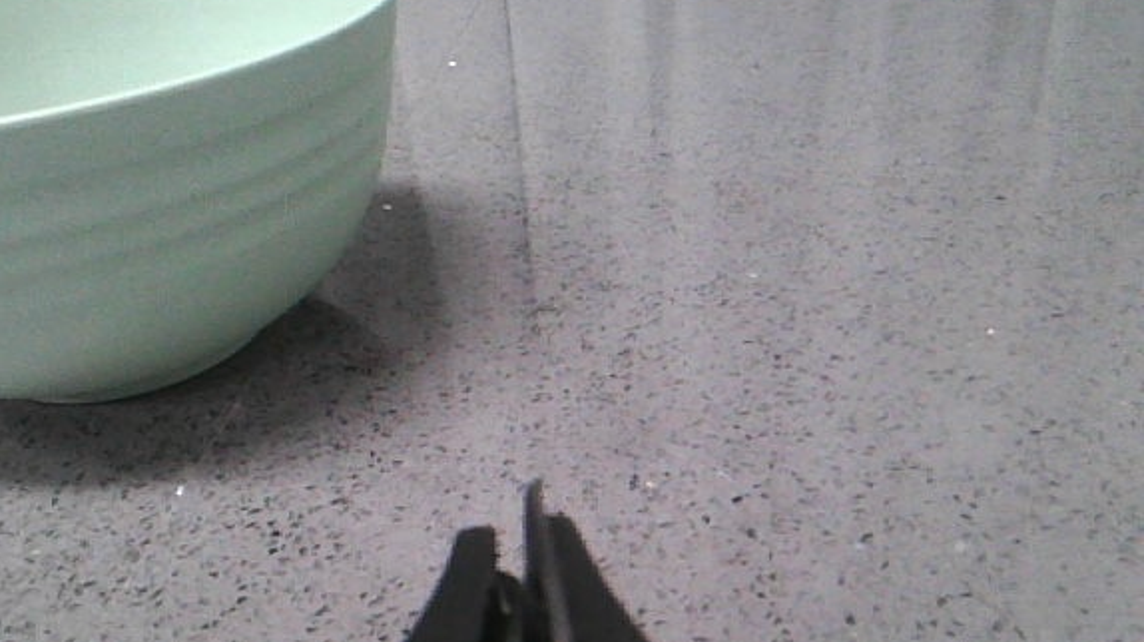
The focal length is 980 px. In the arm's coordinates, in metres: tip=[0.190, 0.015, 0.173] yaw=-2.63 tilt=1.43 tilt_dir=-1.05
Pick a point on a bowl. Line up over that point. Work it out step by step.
Bowl: at (128, 148)
Spot straight below the gripper: below the picture
Gap right in the picture: about -0.076 m
Gap up in the picture: about 0.107 m
Picture right, in the arm's axes = (cos(yaw), sin(yaw)) = (cos(-2.63), sin(-2.63)) = (-0.872, -0.490)
Picture up, in the arm's axes = (-sin(yaw), cos(yaw)) = (0.490, -0.872)
Move = gap right * picture right + gap up * picture up = -0.076 * (-0.872, -0.490) + 0.107 * (0.490, -0.872) = (0.119, -0.056) m
Target = tip + move = (0.190, 0.015) + (0.119, -0.056) = (0.309, -0.041) m
Distance to move = sqrt(0.119^2 + (-0.056)^2) = 0.132 m
Already lined up (within 0.02 m)? 0.132 >= 0.02, so no
